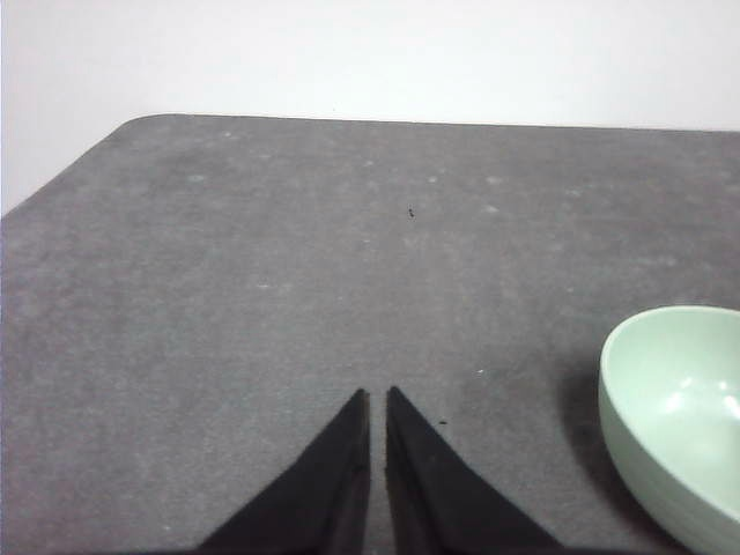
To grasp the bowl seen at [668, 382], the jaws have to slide right.
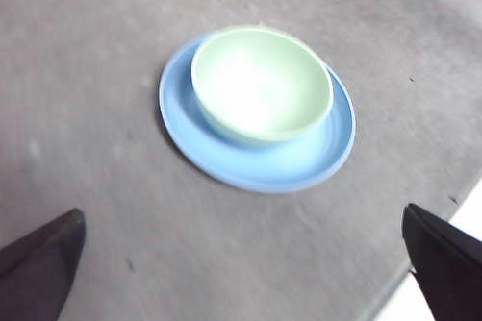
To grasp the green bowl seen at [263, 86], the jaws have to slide right.
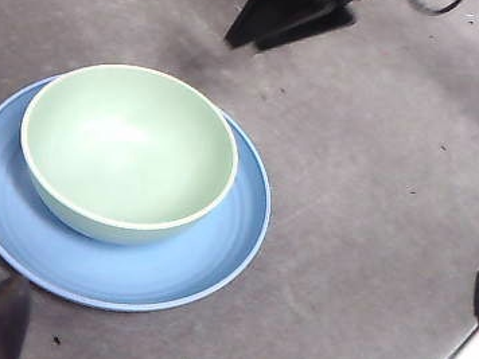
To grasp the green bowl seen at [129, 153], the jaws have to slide left.
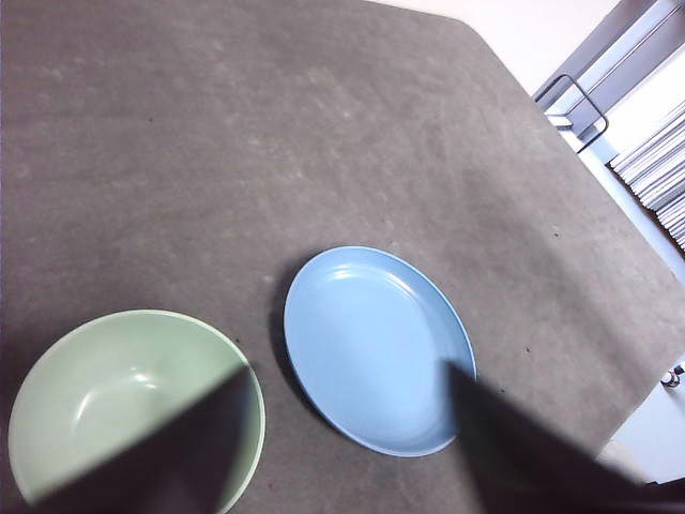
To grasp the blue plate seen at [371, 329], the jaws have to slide right.
